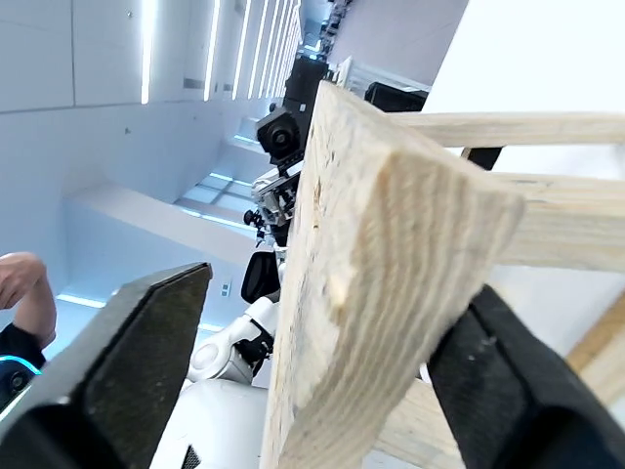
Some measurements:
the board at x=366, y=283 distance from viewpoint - 6 cm
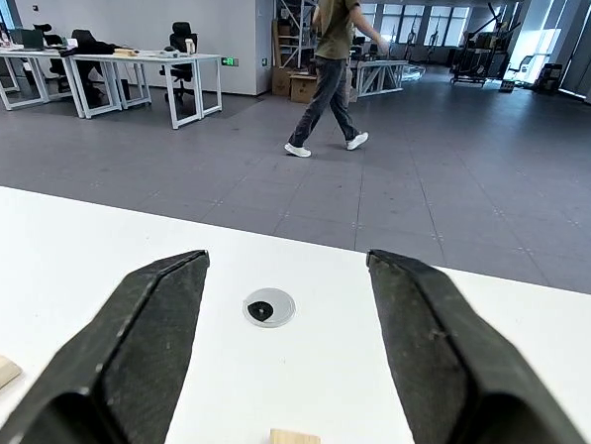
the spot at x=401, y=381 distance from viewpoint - 8 cm
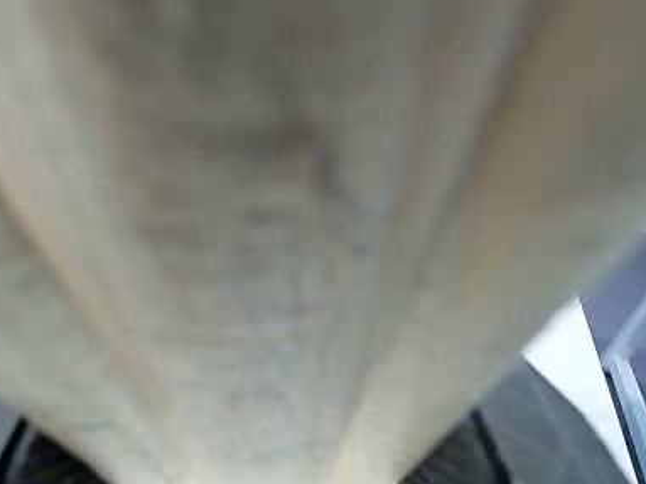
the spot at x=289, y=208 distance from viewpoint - 4 cm
